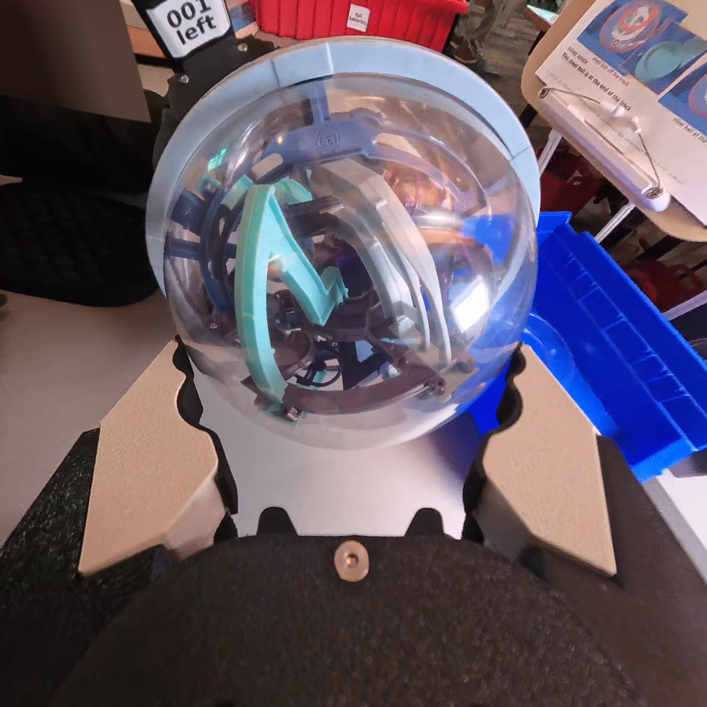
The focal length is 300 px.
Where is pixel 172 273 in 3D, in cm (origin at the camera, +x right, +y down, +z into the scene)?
(-6.4, -2.8, 10.5)

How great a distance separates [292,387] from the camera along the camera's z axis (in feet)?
0.335

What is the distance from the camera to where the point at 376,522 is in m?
0.250

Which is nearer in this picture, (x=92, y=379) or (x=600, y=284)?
(x=92, y=379)

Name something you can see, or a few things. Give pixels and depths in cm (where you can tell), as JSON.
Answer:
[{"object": "red bin", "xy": [344, 19], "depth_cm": 55.8}, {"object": "clipboard", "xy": [630, 95], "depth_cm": 32.6}, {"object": "maze ball", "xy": [344, 244], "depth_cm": 9.3}, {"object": "blue bin", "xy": [611, 344], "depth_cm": 35.0}, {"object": "clear dish", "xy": [546, 344]}]

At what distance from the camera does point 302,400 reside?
0.337 feet

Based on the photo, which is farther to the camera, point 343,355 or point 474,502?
point 343,355

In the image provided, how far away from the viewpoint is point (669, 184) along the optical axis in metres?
0.306

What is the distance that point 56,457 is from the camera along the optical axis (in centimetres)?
22.1

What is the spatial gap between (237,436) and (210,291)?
187 millimetres

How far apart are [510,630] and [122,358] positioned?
1.058ft

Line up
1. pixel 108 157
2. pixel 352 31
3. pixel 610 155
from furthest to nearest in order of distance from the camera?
1. pixel 352 31
2. pixel 610 155
3. pixel 108 157

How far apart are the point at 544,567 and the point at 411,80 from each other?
12.9cm

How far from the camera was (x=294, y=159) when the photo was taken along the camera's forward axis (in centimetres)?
9.3

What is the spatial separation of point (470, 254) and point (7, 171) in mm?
471

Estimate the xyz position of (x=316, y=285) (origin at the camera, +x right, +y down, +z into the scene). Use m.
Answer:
(-0.012, -0.022, 0.094)

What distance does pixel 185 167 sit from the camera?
0.098 m

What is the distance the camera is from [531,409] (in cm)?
8.6
